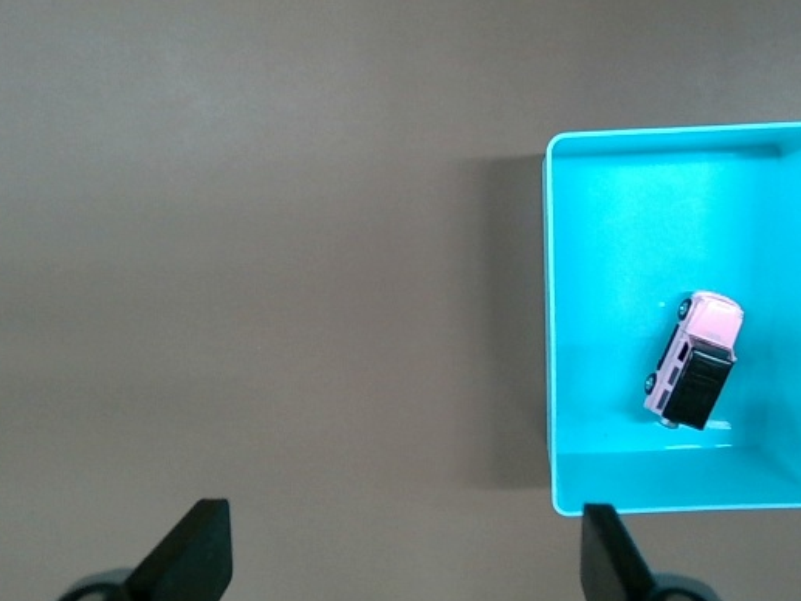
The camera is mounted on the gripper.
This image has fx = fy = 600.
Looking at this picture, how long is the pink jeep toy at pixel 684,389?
About 0.130 meters
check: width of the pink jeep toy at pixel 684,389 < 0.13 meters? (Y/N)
Y
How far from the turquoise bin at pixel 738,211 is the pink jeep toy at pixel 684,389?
About 0.175 meters
